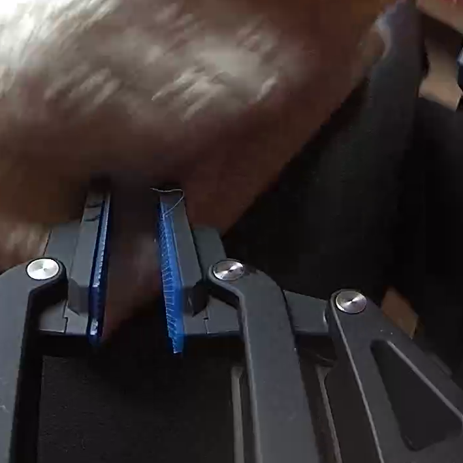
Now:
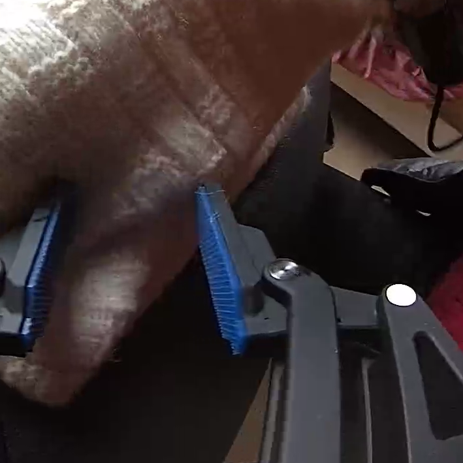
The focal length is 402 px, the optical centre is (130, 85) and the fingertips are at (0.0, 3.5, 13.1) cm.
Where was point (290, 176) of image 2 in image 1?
[381, 112]
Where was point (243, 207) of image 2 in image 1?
[332, 148]
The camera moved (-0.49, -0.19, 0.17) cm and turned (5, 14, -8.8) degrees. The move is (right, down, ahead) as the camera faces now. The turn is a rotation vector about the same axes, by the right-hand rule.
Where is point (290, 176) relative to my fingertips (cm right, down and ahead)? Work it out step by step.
Same point in image 1: (381, 112)
Lens distortion: too large to triangulate
Estimated depth: about 25.3 cm
Right of the camera: about 10.8 cm
Down from the camera: about 6.2 cm
Offset = (right, down, depth) - fingertips = (10.8, 6.2, 25.3) - (0.0, 3.5, 13.1) = (10.8, 2.7, 12.2) cm
Between the fingers? no
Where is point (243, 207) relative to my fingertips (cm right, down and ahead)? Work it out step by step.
Same point in image 1: (332, 148)
Lens distortion: too large to triangulate
Estimated depth: about 22.3 cm
Right of the camera: about 6.6 cm
Down from the camera: about 7.2 cm
Offset = (right, down, depth) - fingertips = (6.6, 7.2, 22.3) - (0.0, 3.5, 13.1) = (6.6, 3.7, 9.2) cm
Between the fingers? no
